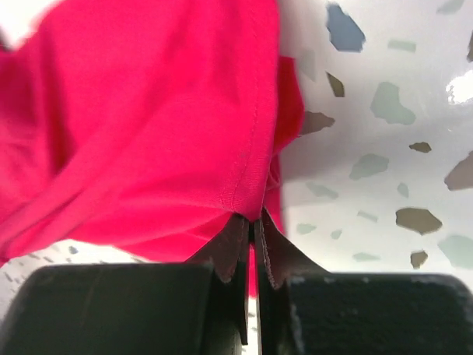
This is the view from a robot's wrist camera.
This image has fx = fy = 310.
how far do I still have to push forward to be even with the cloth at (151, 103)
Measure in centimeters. Roughly 6.1 cm ahead of the tips.
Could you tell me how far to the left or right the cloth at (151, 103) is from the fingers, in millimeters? 58 mm to the left, roughly.
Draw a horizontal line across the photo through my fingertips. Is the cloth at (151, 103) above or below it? In the photo, the cloth at (151, 103) is above the fingertips.
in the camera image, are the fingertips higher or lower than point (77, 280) The fingertips are higher in the camera image.
